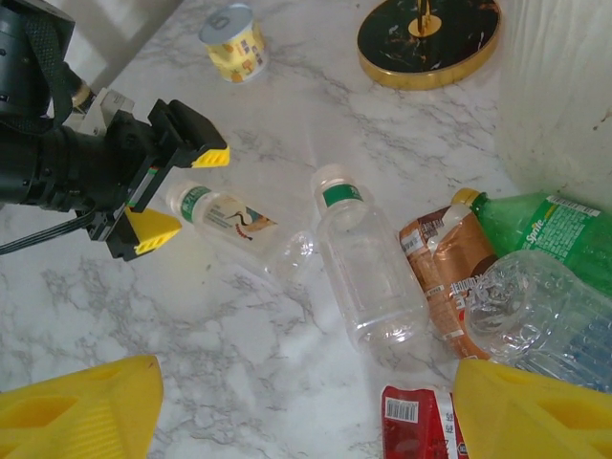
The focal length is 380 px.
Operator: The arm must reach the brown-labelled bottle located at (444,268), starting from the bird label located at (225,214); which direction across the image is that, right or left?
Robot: Right
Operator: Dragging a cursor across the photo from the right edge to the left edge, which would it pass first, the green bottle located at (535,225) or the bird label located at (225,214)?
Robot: The green bottle
